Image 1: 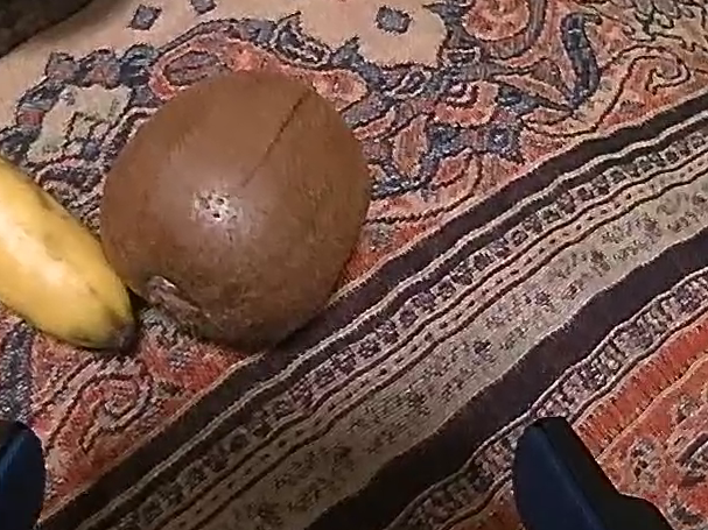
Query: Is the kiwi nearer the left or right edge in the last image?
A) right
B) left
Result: B
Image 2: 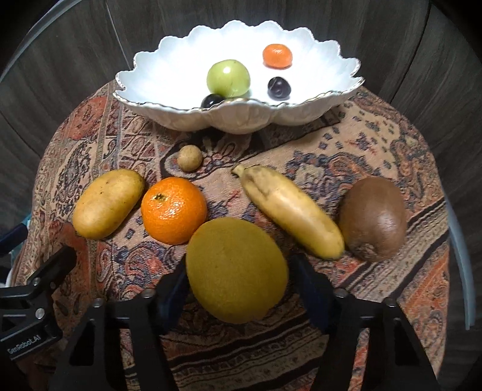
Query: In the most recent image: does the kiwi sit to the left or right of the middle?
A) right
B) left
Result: A
